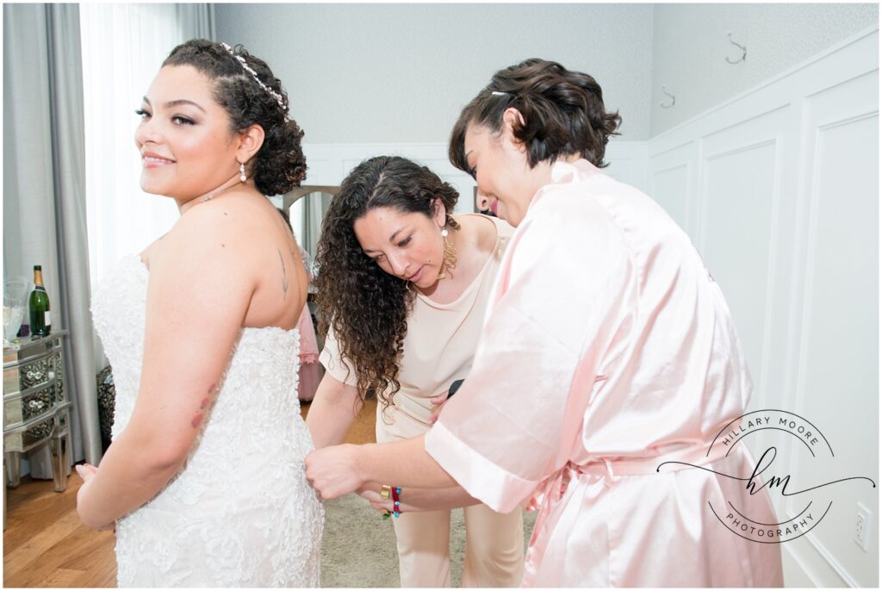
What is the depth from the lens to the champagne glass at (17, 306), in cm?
310.9
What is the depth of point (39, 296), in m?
3.143
